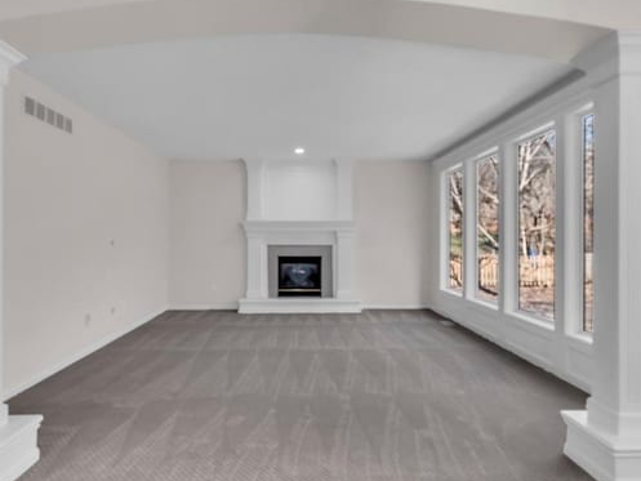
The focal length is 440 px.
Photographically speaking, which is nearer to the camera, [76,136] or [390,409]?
[390,409]

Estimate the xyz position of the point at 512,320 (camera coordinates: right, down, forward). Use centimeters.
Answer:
(221, 92, 518)

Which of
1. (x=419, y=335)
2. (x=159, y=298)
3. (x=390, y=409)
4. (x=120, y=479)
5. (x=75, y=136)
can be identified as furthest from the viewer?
(x=159, y=298)

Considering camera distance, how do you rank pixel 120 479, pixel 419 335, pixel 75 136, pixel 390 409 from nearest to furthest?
pixel 120 479 → pixel 390 409 → pixel 75 136 → pixel 419 335

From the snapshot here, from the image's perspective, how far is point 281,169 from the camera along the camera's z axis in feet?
27.4

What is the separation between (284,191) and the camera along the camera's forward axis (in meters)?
8.37

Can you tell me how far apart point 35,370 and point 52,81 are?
2.69 meters

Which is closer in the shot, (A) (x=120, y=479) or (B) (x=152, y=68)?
(A) (x=120, y=479)

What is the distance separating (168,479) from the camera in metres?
2.34

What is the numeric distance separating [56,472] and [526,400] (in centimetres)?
339

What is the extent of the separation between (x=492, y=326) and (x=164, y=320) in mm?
4860

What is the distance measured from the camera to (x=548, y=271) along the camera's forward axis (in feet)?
15.2

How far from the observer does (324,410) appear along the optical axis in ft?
10.9

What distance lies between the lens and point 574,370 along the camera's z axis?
4.02 metres

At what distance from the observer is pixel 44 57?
136 inches

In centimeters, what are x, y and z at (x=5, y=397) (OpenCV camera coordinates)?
(-259, 130, 349)

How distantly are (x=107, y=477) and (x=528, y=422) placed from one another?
2.78 m

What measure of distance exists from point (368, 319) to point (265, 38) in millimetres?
5035

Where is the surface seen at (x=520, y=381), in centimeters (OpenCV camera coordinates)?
(183, 129, 413)

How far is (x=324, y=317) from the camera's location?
7.39 metres

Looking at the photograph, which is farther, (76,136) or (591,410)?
(76,136)

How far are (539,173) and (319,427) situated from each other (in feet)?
11.8

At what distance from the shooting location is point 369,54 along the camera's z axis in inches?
139
